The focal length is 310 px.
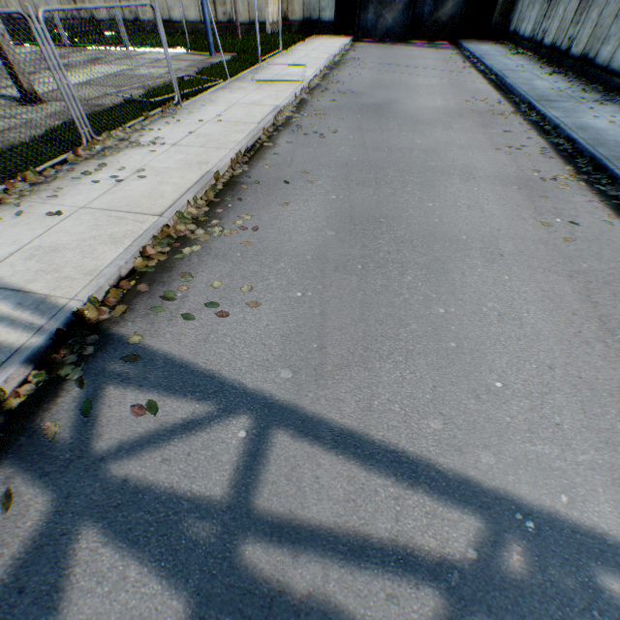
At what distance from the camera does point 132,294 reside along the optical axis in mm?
3812

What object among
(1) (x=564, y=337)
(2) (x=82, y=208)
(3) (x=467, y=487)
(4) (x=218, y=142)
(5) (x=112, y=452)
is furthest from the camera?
(4) (x=218, y=142)

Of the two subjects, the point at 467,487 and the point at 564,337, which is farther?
the point at 564,337

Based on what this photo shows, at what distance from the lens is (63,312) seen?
3312 mm

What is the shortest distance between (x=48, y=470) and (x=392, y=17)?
31.5m

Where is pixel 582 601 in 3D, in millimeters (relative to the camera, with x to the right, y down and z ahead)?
(1682, 1796, 1912)

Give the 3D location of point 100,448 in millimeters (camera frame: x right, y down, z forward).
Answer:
(-1711, 1126, 2529)

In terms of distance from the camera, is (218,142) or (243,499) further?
(218,142)

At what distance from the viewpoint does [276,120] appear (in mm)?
8812

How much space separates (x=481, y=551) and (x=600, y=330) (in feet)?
9.34

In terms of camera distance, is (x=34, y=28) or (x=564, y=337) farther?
(x=34, y=28)

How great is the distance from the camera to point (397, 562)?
204cm

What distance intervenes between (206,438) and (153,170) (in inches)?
213

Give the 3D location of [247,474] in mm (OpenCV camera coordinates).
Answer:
(-484, 1271, 2400)

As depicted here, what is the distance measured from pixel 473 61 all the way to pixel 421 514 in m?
22.5

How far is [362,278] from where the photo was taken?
405cm

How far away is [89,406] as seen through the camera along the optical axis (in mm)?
2781

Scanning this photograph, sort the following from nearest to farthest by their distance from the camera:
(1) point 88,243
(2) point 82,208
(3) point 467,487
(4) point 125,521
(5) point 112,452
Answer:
1. (4) point 125,521
2. (3) point 467,487
3. (5) point 112,452
4. (1) point 88,243
5. (2) point 82,208

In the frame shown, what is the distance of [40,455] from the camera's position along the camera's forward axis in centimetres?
248

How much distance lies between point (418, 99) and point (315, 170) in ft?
23.8

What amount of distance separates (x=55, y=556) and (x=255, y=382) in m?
1.75

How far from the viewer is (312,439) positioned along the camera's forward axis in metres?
2.59

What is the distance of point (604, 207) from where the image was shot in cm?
543
